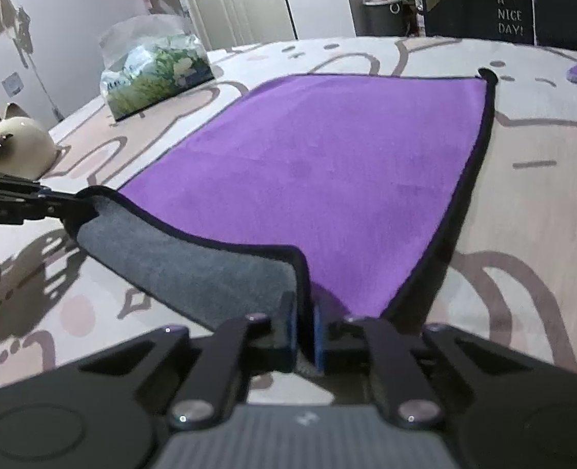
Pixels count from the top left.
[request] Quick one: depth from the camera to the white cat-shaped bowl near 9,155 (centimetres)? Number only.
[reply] 44.3
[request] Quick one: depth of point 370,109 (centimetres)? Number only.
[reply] 34.5
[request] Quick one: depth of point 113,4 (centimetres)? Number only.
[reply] 97.8
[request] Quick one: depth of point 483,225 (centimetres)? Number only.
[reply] 21.1
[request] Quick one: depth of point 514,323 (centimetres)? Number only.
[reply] 16.0
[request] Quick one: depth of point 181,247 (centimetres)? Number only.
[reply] 23.6
